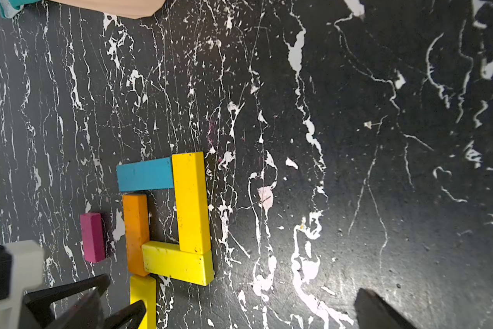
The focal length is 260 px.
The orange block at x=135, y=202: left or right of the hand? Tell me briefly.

Left!

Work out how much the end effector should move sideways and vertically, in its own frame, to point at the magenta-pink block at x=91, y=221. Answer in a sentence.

Go 19.0 centimetres to the left and 14.1 centimetres down.

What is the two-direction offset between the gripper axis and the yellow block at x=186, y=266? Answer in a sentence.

To center the yellow block at x=186, y=266 on the tool axis, the gripper moves 4.6 centimetres to the left and 11.7 centimetres down.

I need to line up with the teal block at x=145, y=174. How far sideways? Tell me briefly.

Maybe 9.5 centimetres to the left.

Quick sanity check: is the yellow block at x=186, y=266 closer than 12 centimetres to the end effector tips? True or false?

False

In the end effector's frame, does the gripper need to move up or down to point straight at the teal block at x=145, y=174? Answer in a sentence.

In the gripper's frame, the vertical direction toward the teal block at x=145, y=174 is down.

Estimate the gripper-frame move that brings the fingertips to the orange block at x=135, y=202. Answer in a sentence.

The hand-frame displacement from the fingertips to the orange block at x=135, y=202 is 11.1 centimetres to the left, 8.7 centimetres down and 17.8 centimetres forward.

